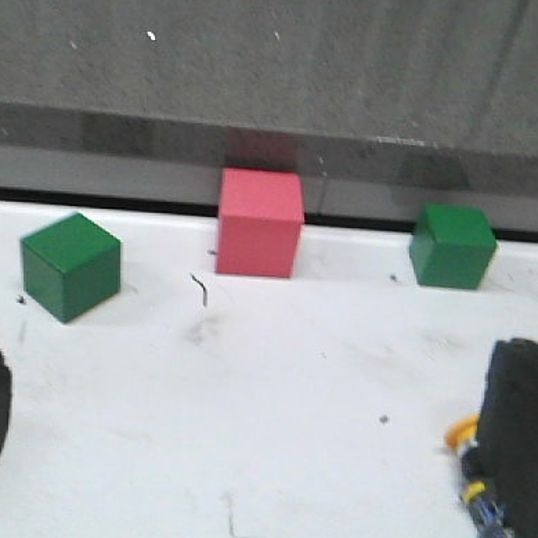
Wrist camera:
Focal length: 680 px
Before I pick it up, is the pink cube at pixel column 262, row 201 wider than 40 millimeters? Yes
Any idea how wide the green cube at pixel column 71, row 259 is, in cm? About 7.3 centimeters
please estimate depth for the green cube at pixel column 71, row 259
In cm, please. About 43.8 centimeters
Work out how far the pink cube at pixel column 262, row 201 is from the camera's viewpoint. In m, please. About 0.494 meters
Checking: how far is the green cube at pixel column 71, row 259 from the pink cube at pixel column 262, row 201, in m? About 0.141 meters
